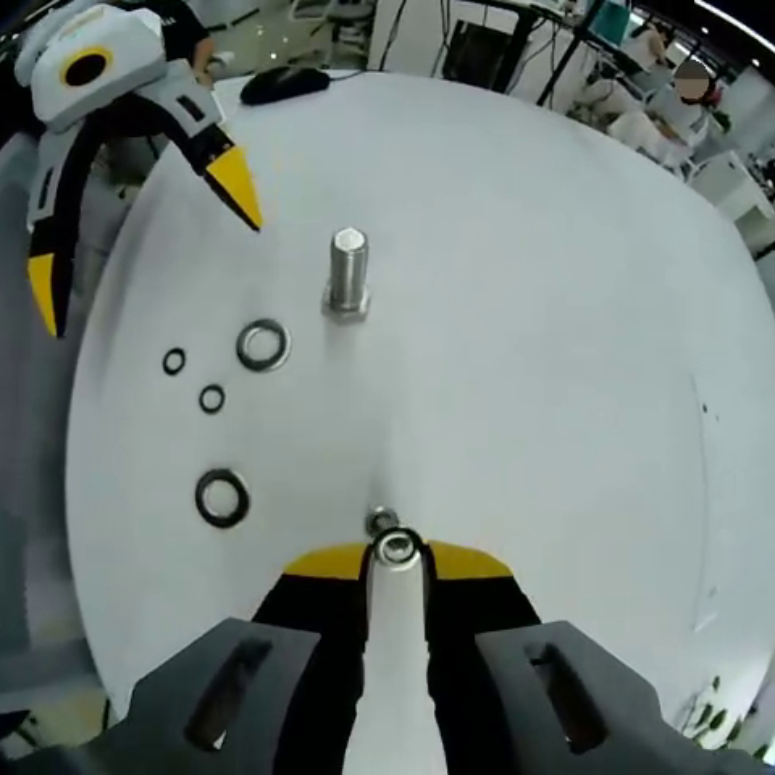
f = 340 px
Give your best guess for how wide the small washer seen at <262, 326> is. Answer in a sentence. The true width of the small washer seen at <262, 326> is 3.4 centimetres.
